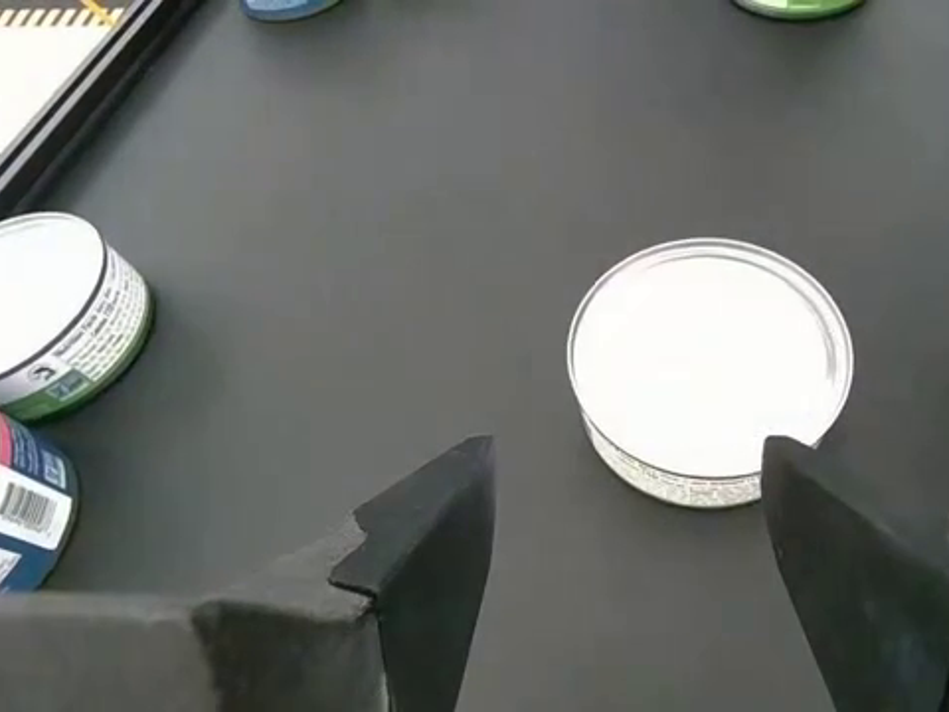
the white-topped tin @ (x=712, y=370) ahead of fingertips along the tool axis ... 8.4 cm
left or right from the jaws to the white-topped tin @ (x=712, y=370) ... right
